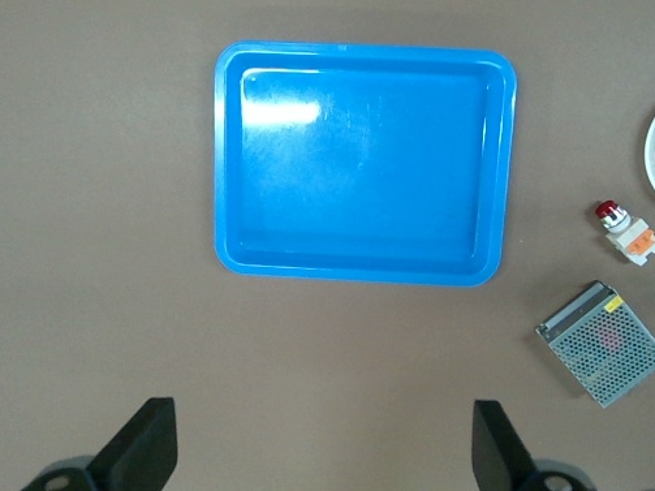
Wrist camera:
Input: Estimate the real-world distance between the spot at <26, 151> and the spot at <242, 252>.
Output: 29.0 cm
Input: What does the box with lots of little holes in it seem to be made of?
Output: It seems to be made of metal.
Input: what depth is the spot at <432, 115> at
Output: 57.8 cm
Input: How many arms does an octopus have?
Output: An octopus has eight arms.
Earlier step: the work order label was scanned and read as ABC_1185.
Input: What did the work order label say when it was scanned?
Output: ABC_1185
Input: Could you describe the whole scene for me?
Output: A shiny, empty blue tray lies on a plain grey-brown surface. To its right are a small white and orange part with a red cap, a perforated metal box with a yellow label, and the edge of something white and rounded. Two dark gripper fingers reach in from the bottom of the view.
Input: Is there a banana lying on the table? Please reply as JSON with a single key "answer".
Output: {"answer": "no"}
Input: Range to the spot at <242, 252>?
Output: 61.7 cm
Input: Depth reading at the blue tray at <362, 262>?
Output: 60.6 cm
